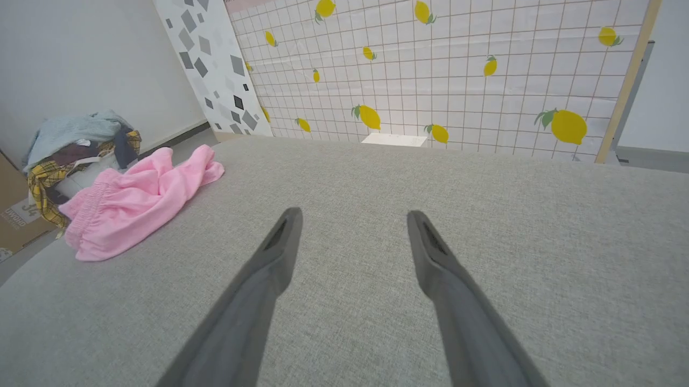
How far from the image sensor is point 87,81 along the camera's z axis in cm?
141.5

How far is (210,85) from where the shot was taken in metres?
1.36

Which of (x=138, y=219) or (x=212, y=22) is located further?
(x=212, y=22)

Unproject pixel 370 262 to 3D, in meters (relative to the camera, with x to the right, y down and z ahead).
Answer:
(0.021, 0.059, 0.224)

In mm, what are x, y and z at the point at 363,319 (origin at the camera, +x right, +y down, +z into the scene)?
(12, 89, 186)

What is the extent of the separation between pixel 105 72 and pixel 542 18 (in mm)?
2045

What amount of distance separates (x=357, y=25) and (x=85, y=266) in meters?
0.85

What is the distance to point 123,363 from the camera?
20.3cm

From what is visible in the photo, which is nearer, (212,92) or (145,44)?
(212,92)

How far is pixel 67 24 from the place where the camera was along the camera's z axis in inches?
50.99

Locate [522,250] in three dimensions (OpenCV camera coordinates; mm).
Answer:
(138, 46, 206)

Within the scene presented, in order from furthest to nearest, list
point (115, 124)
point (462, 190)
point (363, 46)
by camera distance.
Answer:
point (115, 124)
point (363, 46)
point (462, 190)

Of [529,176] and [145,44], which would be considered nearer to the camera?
[529,176]

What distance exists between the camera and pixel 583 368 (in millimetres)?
138

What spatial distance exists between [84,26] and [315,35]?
4.713ft

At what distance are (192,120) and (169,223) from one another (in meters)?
1.89

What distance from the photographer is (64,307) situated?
0.27 m

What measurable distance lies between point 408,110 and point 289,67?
50.0 centimetres

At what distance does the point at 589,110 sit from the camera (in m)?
0.62

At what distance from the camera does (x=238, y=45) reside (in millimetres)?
1097

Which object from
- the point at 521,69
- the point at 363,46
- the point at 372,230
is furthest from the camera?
the point at 363,46

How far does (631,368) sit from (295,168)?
0.37 m

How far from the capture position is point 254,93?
3.984ft
